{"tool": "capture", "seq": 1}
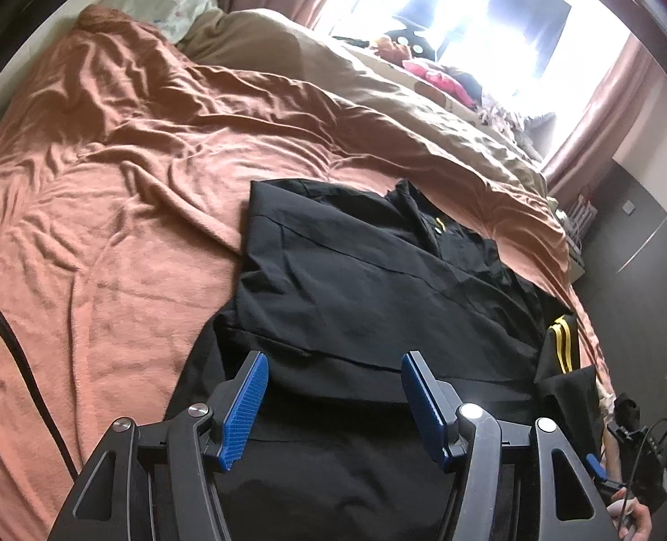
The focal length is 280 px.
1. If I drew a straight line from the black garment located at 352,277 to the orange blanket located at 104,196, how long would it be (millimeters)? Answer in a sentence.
The 3D distance between the black garment located at 352,277 and the orange blanket located at 104,196 comes to 307 millimeters.
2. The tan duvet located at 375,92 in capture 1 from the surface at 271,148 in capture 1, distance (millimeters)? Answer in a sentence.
From the tan duvet located at 375,92 in capture 1 to the surface at 271,148 in capture 1 it is 505 millimeters.
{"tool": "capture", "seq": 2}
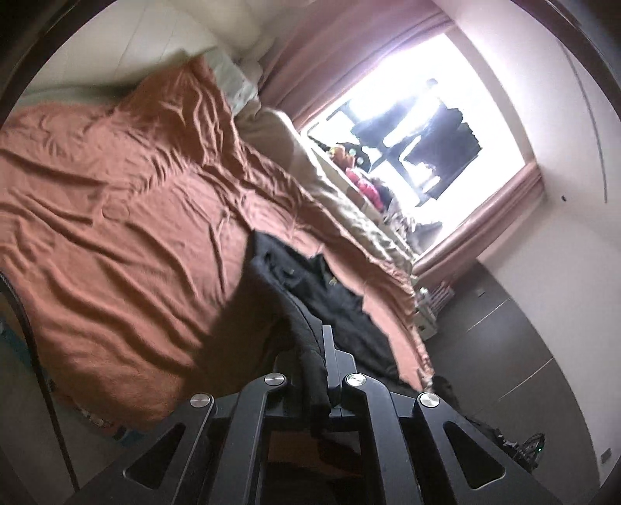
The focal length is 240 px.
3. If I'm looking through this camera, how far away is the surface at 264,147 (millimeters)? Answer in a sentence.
The camera is separated from the surface at 264,147 by 1017 millimeters.
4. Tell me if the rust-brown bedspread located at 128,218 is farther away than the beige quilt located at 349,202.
no
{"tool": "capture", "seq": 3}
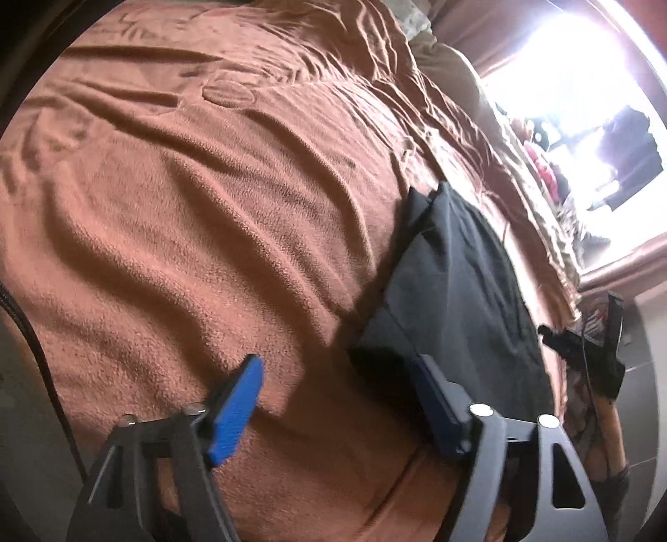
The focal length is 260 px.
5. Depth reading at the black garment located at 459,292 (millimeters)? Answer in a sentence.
The black garment located at 459,292 appears at a camera distance of 216 millimeters.
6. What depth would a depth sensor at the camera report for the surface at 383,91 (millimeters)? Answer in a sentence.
The distance between the lens and the surface at 383,91 is 431 millimeters.
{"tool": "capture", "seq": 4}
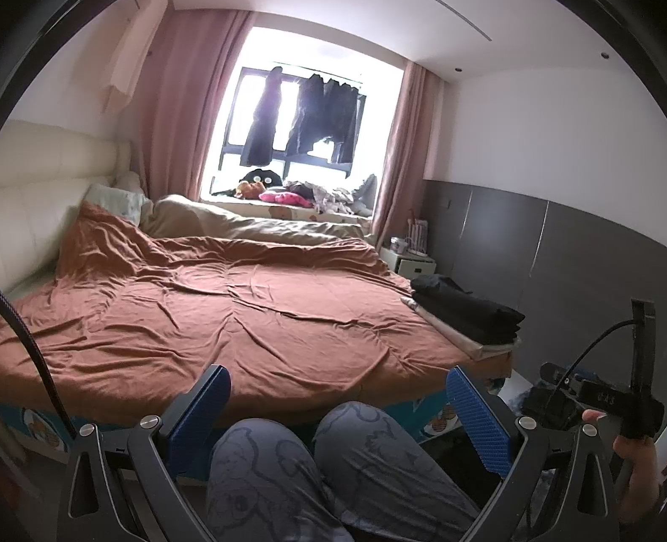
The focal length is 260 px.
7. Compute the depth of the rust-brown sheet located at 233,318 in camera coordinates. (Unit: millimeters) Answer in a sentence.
Looking through the camera, the rust-brown sheet located at 233,318 is about 661 millimeters away.
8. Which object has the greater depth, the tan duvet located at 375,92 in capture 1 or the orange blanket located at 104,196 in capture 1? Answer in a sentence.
Between the tan duvet located at 375,92 in capture 1 and the orange blanket located at 104,196 in capture 1, the object deeper in the scene is the tan duvet.
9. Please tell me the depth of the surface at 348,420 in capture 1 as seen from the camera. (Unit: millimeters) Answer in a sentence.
Looking through the camera, the surface at 348,420 in capture 1 is about 181 millimeters away.
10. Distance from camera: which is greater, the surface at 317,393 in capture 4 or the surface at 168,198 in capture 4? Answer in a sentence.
Of the surface at 317,393 in capture 4 and the surface at 168,198 in capture 4, the more remote from the camera is the surface at 168,198 in capture 4.
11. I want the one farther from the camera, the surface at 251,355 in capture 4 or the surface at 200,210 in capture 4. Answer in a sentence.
Of the surface at 251,355 in capture 4 and the surface at 200,210 in capture 4, the one with the larger depth is the surface at 200,210 in capture 4.
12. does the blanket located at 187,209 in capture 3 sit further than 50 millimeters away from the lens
yes
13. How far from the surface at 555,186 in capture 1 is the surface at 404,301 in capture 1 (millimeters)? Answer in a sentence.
The segment joining the surface at 404,301 in capture 1 and the surface at 555,186 in capture 1 has a length of 1601 millimeters.
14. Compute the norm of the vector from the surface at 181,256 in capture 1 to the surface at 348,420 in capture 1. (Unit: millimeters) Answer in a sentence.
The vector from the surface at 181,256 in capture 1 to the surface at 348,420 in capture 1 has a length of 205 millimeters.
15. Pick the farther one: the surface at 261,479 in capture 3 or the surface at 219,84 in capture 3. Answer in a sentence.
Between the surface at 261,479 in capture 3 and the surface at 219,84 in capture 3, the greater distance from the camera belongs to the surface at 219,84 in capture 3.
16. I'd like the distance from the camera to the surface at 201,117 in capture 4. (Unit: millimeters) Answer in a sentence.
The range from the camera to the surface at 201,117 in capture 4 is 1444 millimeters.
